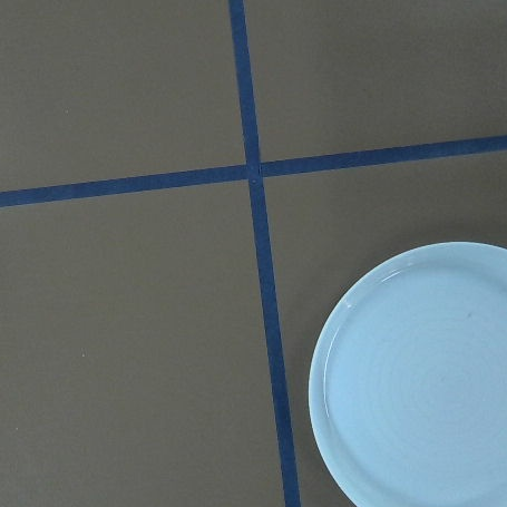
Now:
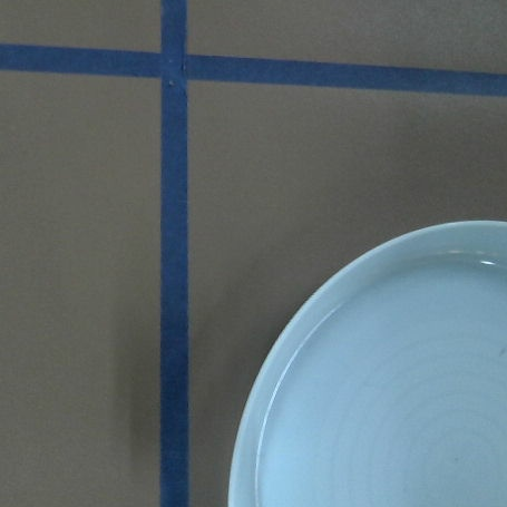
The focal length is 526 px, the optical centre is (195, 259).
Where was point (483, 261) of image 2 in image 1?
[453, 263]
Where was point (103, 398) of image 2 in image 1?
[237, 359]
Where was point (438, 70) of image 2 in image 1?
[418, 145]
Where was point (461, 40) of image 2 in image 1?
[432, 122]
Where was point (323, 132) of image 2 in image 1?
[347, 195]
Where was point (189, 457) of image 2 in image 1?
[287, 387]
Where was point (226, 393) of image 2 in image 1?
[304, 351]
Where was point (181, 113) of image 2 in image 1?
[261, 197]
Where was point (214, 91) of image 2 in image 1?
[279, 181]
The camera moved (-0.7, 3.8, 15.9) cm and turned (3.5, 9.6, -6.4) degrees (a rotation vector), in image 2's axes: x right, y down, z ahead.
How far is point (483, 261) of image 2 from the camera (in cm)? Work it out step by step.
Match in image 1: (453, 263)
Lens distortion: small
Without the rotation = (453, 263) rotated by (-3.5, -9.6, 6.4) degrees = (348, 316)
Disparity in x = 348 - 483 = -135 px
Pixels from centre = 348 - 195 = 153 px
Depth = (focal length × move right - pixels from centre × move ahead) / disparity = (526 × (-0.7) - 153 × 15.9) / (-135) = (-368.2 - 2432.7) / (-135) = -2800.9 / (-135) = 20.7 cm
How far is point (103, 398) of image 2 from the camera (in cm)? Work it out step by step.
Match in image 1: (237, 359)
Lens distortion: small
Without the rotation = (237, 359) rotated by (-3.5, -9.6, 6.4) degrees = (135, 392)
Disparity in x = 135 - 103 = 32 px
Pixels from centre = 135 - 195 = -60 px
Depth = (focal length × move right - pixels from centre × move ahead) / disparity = (526 × (-0.7) - (-60) × 15.9) / 32 = (-368.2 - (-954)) / 32 = 585.8 / 32 = 18.3 cm
